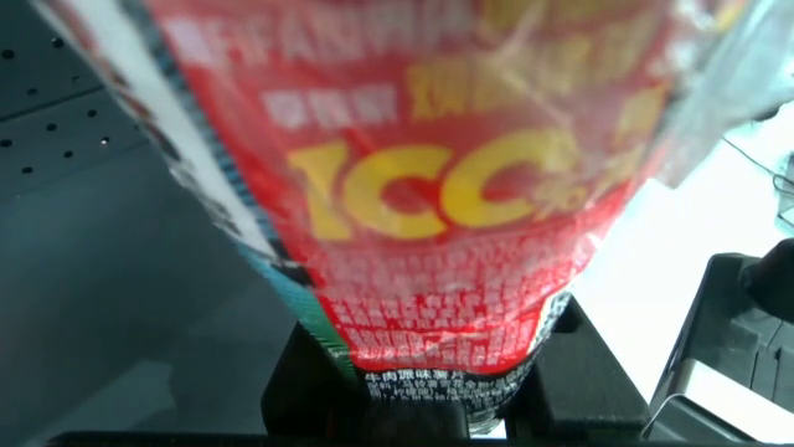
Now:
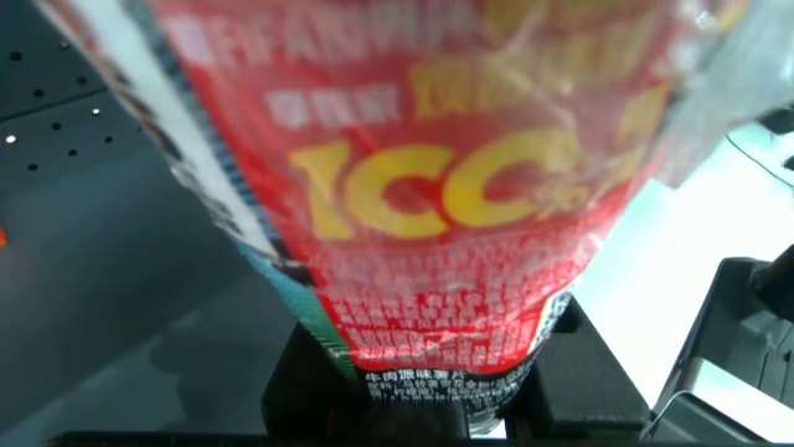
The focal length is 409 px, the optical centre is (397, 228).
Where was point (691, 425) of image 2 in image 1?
[684, 427]
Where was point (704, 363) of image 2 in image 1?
[696, 364]
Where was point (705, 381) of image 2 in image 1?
[697, 383]
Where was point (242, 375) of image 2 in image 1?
[223, 405]
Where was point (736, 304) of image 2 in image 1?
[726, 303]
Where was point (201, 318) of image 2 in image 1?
[177, 345]
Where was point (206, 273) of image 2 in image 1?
[182, 295]
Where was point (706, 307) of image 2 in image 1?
[697, 305]
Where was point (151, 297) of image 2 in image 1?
[123, 324]
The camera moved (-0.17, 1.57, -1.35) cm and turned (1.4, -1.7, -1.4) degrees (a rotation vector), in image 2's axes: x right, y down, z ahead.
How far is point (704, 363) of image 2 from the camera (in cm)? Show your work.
In image 1: (696, 364)
Lens distortion: small
With the camera's turn undone = (696, 364) rotated by (-1.4, 1.7, 1.4) degrees = (714, 386)
Disparity in y = 386 - 363 = 23 px
Pixels from centre = 386 - 228 = 158 px
Depth = (focal length × move down - pixels from centre × move ahead) / disparity = (409 × 1.57 - 158 × (-1.35)) / 23 = (642.13 - (-213.3)) / 23 = 855.43 / 23 = 37.2 cm
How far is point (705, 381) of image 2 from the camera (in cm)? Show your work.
In image 1: (697, 383)
Lens distortion: small
With the camera's turn undone = (697, 383) rotated by (-1.4, 1.7, 1.4) degrees = (715, 406)
Disparity in y = 406 - 381 = 25 px
Pixels from centre = 406 - 228 = 178 px
Depth = (focal length × move down - pixels from centre × move ahead) / disparity = (409 × 1.57 - 178 × (-1.35)) / 25 = (642.13 - (-240.3)) / 25 = 882.43 / 25 = 35.3 cm
